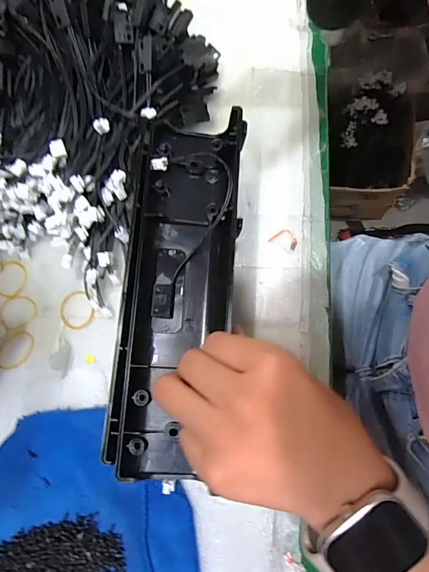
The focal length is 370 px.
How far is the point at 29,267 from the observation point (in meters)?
0.317

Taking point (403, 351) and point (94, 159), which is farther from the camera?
point (403, 351)

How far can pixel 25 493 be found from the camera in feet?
0.881

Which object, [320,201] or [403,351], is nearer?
[320,201]

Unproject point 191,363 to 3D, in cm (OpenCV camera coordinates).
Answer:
(-1.1, 4.1, 19.1)

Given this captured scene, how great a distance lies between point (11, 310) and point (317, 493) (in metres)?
0.268

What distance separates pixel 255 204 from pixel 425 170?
95.2 cm

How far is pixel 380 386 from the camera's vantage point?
0.384 m

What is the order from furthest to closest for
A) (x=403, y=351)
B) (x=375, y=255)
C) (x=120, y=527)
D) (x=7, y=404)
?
(x=375, y=255), (x=403, y=351), (x=7, y=404), (x=120, y=527)

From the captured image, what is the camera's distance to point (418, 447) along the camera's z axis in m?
0.363

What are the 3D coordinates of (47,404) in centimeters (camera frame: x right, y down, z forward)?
(-12.7, 9.2, 28.4)

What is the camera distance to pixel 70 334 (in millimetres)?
298

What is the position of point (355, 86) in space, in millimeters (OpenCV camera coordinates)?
(347, -485, 910)

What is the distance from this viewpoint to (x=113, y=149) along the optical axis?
0.289 meters

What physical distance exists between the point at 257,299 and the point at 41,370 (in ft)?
0.585

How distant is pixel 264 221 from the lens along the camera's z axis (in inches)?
11.82

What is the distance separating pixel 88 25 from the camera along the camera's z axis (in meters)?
0.297

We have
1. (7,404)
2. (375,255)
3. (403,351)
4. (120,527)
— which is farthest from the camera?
(375,255)

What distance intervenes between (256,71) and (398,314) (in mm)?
285

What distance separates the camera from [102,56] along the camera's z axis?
0.307m

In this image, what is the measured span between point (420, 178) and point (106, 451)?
1.126 m

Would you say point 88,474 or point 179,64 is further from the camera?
point 179,64

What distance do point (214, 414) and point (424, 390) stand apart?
27.9 cm
